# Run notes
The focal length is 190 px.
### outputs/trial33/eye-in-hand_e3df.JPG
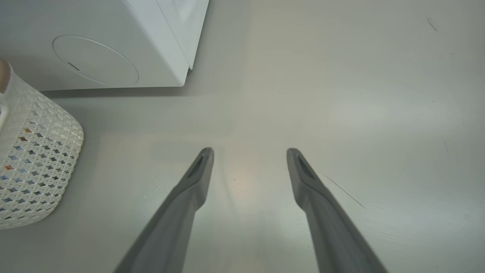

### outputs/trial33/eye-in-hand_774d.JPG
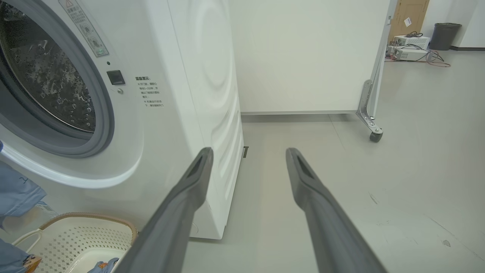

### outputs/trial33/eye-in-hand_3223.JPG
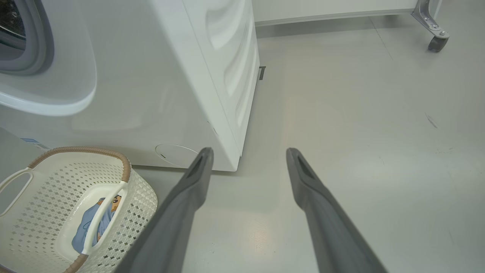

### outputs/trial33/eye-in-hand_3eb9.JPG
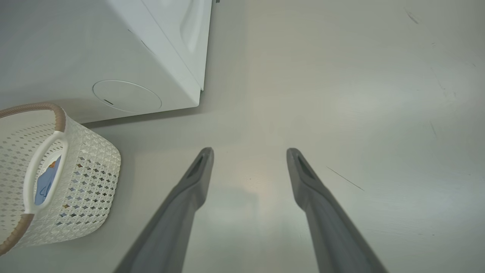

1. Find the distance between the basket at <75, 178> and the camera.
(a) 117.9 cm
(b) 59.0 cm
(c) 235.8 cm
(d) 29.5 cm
(d)
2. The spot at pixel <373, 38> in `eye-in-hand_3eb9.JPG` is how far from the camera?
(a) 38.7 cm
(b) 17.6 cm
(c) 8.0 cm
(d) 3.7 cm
(a)
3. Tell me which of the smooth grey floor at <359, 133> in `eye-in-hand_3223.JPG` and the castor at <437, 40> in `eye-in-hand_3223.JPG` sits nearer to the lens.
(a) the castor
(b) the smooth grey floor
(b)
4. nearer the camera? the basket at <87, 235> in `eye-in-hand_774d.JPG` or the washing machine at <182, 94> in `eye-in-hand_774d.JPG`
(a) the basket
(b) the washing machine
(b)
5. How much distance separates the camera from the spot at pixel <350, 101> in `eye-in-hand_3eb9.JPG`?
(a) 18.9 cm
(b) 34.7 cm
(b)
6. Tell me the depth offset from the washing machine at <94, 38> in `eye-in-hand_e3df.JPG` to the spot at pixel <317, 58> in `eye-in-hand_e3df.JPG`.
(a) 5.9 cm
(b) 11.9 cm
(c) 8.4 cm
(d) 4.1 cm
(b)
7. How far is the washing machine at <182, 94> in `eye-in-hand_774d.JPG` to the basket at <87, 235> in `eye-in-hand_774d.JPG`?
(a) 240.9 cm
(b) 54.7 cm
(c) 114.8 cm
(b)
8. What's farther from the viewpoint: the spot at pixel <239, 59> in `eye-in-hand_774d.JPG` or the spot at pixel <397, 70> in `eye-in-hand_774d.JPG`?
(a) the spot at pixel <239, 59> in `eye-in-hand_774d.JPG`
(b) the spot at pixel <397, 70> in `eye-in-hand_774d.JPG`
(b)
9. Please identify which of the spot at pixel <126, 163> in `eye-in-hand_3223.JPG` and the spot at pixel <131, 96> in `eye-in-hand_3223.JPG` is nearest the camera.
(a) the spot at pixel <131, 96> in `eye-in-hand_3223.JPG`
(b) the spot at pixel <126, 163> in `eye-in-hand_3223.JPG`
(a)
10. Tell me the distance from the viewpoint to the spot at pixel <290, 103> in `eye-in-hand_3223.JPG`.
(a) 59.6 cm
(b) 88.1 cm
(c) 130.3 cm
(a)
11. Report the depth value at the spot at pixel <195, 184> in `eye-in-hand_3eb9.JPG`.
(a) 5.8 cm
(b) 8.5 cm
(b)
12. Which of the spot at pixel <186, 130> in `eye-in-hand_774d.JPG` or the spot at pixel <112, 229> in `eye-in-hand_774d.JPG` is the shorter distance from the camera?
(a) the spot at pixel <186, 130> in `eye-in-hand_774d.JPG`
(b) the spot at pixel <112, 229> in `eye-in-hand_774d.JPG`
(a)
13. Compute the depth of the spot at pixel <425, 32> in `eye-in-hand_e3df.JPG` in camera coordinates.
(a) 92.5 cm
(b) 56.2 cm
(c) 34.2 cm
(c)
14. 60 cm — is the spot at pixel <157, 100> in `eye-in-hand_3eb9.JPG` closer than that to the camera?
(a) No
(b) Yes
(b)
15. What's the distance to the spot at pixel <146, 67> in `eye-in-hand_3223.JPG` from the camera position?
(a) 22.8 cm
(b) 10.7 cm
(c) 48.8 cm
(a)
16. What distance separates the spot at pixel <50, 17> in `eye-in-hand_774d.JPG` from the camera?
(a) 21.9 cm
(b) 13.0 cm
(a)
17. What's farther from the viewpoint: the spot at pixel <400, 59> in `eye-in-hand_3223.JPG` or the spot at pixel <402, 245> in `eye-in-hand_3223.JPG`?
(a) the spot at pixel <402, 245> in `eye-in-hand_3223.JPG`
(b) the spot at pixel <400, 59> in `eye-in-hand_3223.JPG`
(b)
